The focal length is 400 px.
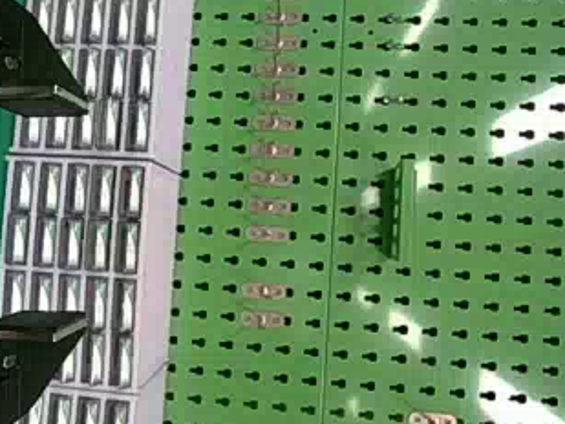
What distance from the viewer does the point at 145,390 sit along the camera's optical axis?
586mm

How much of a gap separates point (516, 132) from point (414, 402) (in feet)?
1.639

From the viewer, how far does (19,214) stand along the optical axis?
551 mm

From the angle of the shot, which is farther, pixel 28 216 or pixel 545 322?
pixel 545 322

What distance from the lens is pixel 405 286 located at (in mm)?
694

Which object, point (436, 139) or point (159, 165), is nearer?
point (159, 165)

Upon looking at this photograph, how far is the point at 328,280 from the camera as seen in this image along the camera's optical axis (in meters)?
0.697

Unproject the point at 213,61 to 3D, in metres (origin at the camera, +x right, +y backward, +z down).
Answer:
(-0.130, -0.726, -0.280)

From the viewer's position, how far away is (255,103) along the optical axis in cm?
71.9

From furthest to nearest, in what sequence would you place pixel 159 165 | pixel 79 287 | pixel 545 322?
pixel 545 322 > pixel 159 165 > pixel 79 287

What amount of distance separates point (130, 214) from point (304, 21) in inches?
19.18

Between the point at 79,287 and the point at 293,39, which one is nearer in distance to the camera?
the point at 79,287

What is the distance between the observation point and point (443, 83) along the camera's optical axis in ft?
2.339

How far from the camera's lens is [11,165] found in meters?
0.562

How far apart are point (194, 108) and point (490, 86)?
0.528 meters

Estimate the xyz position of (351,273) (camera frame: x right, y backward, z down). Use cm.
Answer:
(12.0, -69.6, 10.7)

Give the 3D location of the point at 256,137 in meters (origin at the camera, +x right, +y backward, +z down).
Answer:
(-0.048, -0.715, -0.134)

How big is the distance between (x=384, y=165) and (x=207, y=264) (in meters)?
0.360

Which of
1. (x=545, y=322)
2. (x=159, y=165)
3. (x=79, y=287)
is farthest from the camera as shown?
(x=545, y=322)

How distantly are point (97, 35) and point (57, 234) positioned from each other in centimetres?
30.2

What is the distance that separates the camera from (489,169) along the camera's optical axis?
702 millimetres

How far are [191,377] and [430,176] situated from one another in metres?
0.552

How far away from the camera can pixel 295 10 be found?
2.387 feet
